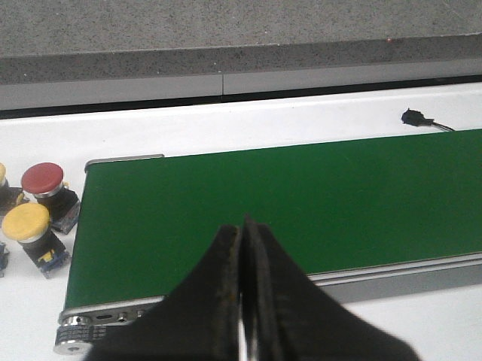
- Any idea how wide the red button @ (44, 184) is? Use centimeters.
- 3.7 centimetres
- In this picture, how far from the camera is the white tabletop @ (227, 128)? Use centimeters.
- 52.4 centimetres
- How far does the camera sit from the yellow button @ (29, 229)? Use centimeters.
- 31.9 centimetres
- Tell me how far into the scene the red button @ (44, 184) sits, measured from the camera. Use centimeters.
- 35.3 centimetres
